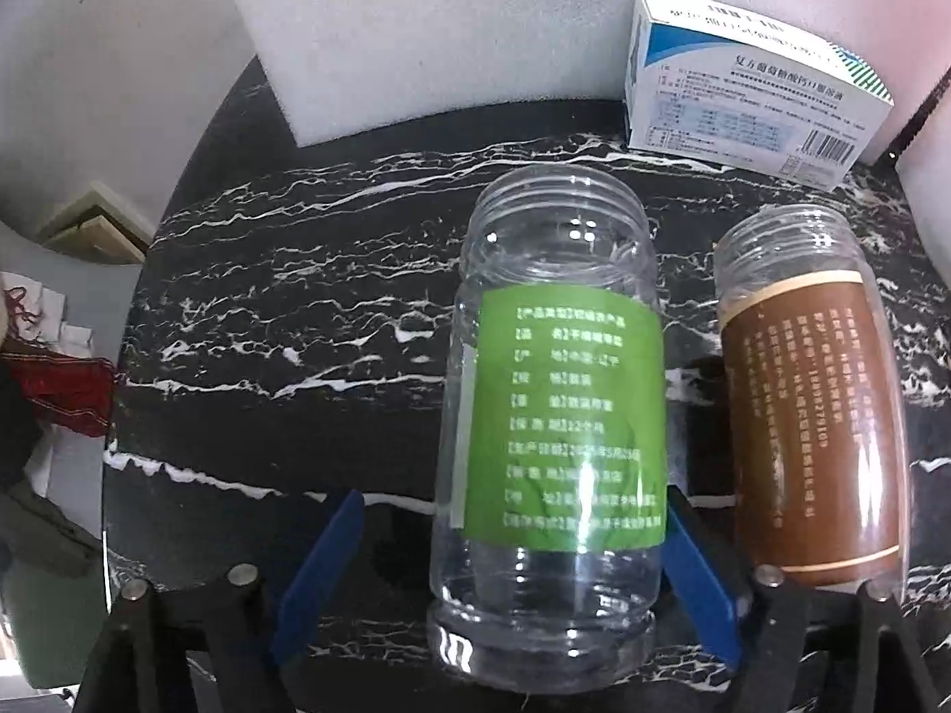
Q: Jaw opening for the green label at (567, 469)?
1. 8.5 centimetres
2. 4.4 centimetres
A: 2.
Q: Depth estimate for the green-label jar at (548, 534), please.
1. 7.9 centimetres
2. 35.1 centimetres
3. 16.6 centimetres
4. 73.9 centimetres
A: 1.
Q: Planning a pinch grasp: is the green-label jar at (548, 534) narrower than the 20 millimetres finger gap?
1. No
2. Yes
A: 1.
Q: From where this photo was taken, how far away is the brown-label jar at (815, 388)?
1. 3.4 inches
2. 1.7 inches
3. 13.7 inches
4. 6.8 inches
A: 1.
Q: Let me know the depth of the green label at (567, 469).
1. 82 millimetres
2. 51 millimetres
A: 1.
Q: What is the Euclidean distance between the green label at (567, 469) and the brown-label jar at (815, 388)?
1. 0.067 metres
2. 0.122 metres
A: 1.
